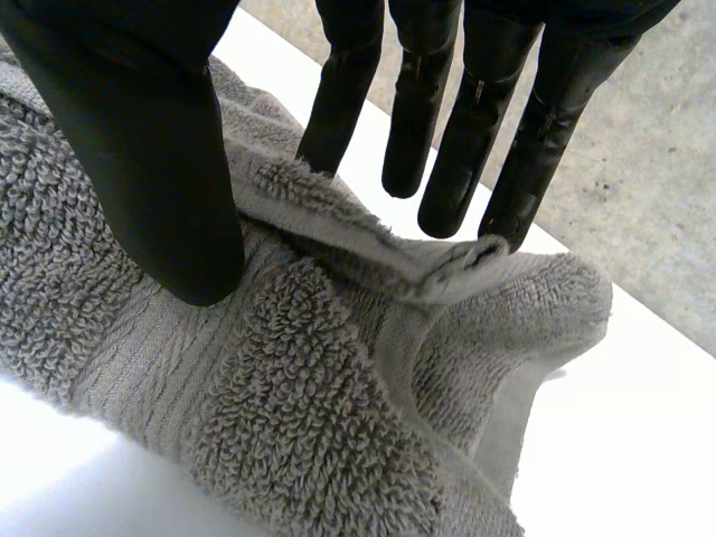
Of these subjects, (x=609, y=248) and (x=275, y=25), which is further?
(x=275, y=25)

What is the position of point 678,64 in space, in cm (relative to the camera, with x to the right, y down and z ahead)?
(31.9, -19.7, 43.0)

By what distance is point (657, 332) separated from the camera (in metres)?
0.415

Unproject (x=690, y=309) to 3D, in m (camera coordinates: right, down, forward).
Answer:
(0.348, 0.046, 0.450)

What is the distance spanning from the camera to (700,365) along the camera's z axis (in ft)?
1.315

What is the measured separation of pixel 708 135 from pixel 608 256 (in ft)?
0.480

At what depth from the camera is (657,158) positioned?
1.477 ft

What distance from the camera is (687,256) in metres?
0.446

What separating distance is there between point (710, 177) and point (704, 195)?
18mm

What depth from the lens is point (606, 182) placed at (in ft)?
1.574

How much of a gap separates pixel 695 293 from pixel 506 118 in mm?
279

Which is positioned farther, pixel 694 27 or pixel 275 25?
pixel 275 25

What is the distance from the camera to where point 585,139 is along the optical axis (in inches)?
19.15

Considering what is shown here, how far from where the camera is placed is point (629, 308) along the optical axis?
0.432 metres

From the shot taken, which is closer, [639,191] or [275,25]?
[639,191]

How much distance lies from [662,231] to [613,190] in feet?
0.209

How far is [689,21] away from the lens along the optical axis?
0.421 metres

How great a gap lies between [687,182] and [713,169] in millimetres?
23

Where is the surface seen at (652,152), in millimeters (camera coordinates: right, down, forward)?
(309, -116, 452)

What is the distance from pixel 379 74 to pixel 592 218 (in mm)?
345

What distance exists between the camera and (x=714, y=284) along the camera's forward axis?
17.18 inches
